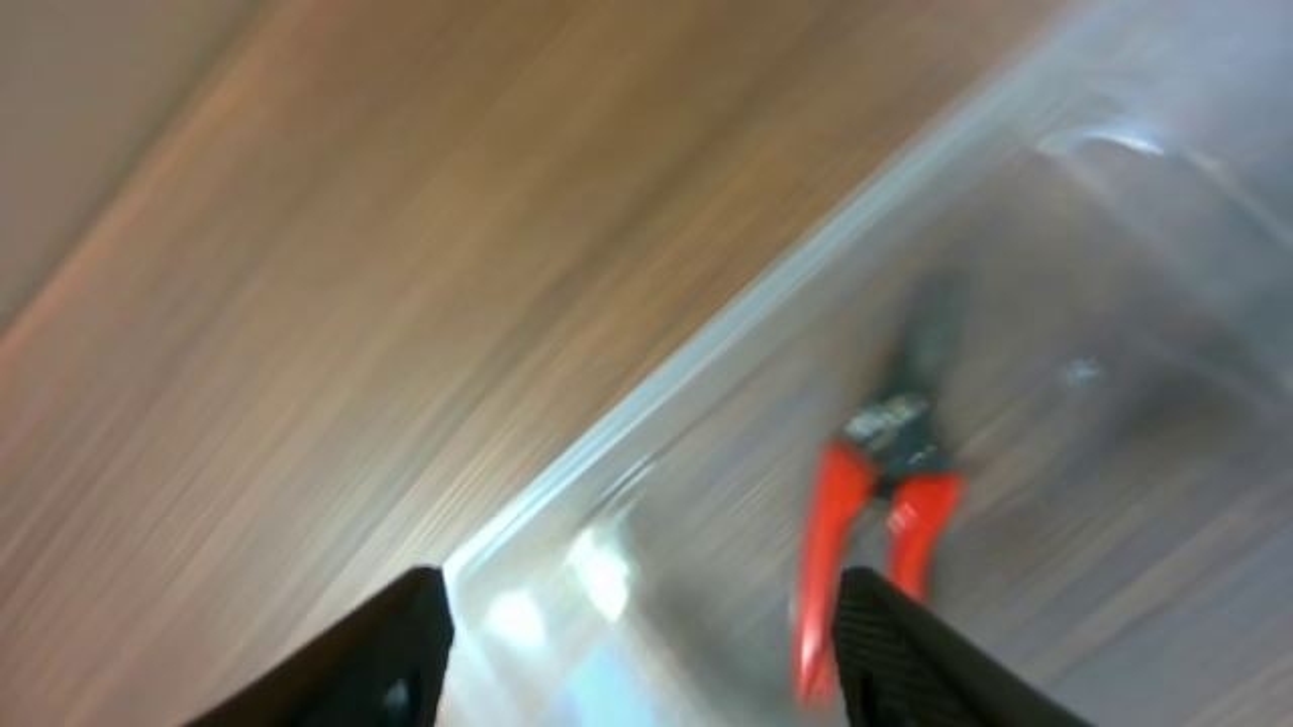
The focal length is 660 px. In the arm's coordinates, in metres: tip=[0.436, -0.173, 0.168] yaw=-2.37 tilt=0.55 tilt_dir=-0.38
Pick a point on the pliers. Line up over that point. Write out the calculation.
Pliers: pixel (885, 463)
Where the gripper would land: (751, 469)
Error right in the picture ~ 0.052 m
Error up in the picture ~ 0.004 m
Picture right, in the arm's axes = (cos(yaw), sin(yaw)) = (cos(-2.37), sin(-2.37)) = (-0.717, -0.697)
Picture up, in the arm's axes = (-sin(yaw), cos(yaw)) = (0.697, -0.717)
Move = error right * picture right + error up * picture up = 0.052 * (-0.717, -0.697) + 0.004 * (0.697, -0.717) = (-0.034, -0.039) m
Goal = tip + move = (0.436, -0.173) + (-0.034, -0.039) = (0.402, -0.212) m
Distance to move = sqrt((-0.034)**2 + (-0.039)**2) = 0.052 m
Already lined up (within 0.02 m)? 0.052 >= 0.02, so no
